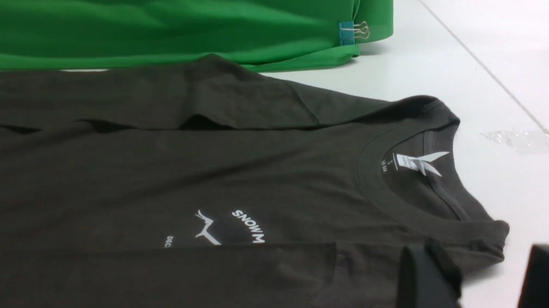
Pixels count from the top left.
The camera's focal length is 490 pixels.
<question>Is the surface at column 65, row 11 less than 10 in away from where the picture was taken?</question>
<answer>no</answer>
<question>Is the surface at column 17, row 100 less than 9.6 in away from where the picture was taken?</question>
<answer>no</answer>
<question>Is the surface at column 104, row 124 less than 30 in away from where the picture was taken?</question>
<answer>yes</answer>
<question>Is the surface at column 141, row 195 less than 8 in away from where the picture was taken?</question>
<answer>no</answer>
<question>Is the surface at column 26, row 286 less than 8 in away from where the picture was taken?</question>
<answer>no</answer>
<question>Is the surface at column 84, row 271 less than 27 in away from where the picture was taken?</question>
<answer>yes</answer>
